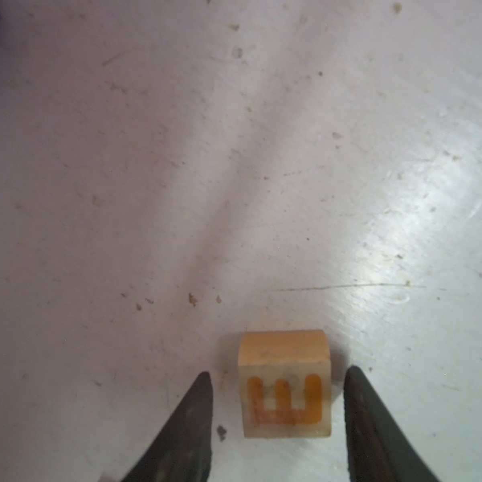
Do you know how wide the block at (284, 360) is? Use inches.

1.1 inches

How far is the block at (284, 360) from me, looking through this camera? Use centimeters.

8.5 centimeters

